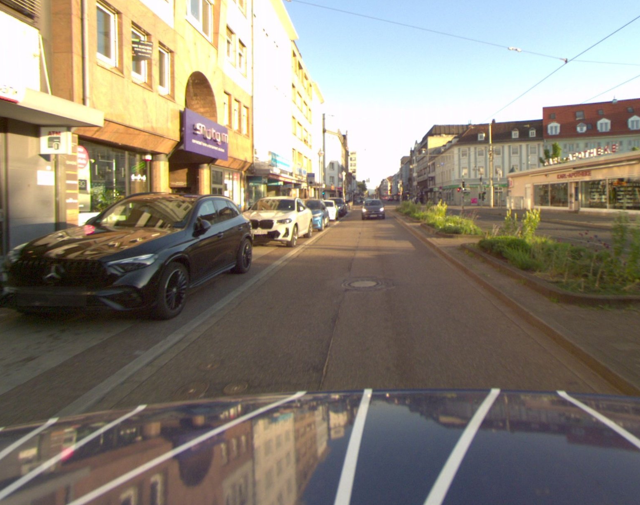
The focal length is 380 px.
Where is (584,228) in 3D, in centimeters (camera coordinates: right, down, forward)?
(1278, -109, 1659)

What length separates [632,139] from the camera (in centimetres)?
5088

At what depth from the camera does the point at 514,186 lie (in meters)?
38.3

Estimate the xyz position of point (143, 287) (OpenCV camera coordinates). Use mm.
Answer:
(-1999, 366, 4793)

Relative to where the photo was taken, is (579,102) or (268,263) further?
(579,102)

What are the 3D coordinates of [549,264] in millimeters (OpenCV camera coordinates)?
(4257, 232, 6541)

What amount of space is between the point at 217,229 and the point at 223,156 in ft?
36.1

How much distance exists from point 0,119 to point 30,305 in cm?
499

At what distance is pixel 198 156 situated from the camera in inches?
575

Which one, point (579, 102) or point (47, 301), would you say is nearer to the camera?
point (47, 301)

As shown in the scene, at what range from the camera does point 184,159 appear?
1732 centimetres

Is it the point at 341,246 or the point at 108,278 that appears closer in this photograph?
the point at 108,278

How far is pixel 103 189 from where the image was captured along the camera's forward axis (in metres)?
17.2

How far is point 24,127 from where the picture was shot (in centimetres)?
841

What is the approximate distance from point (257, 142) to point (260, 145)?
21.2 inches

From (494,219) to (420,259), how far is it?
17453 millimetres

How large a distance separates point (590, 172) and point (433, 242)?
802 inches

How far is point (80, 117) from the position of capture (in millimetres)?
8176

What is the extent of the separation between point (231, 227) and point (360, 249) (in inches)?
215

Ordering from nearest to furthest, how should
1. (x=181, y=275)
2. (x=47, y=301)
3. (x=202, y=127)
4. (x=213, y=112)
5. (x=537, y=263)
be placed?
(x=47, y=301) < (x=181, y=275) < (x=537, y=263) < (x=202, y=127) < (x=213, y=112)

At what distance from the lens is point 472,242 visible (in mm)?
11890

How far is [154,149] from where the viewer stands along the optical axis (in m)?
12.9

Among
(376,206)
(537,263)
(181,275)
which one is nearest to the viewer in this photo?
(181,275)
